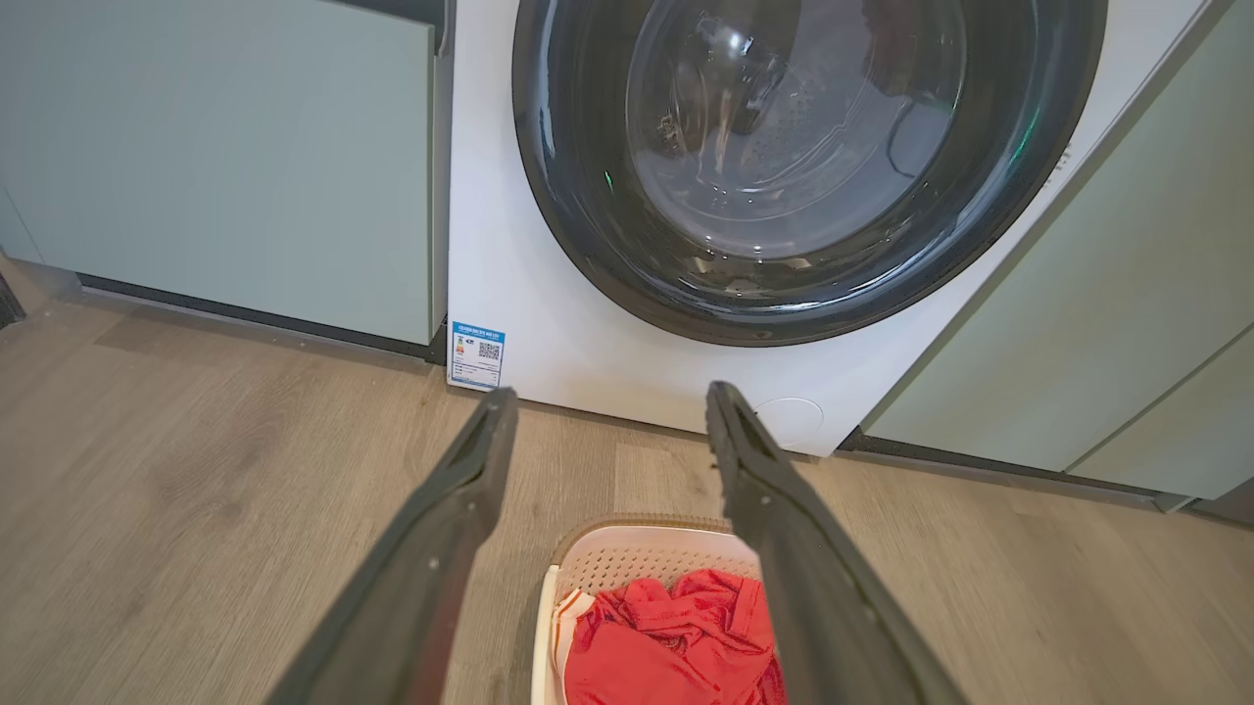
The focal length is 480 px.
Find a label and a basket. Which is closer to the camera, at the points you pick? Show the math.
Label: at (476, 341), depth: about 62.5 cm
Basket: at (633, 546), depth: about 48.3 cm
Comparison: 48.3 < 62.5
Closer: basket
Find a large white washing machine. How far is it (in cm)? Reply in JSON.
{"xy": [759, 172], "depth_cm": 48.2}
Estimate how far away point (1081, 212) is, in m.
0.503
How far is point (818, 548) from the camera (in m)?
0.062
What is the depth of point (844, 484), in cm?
77.6
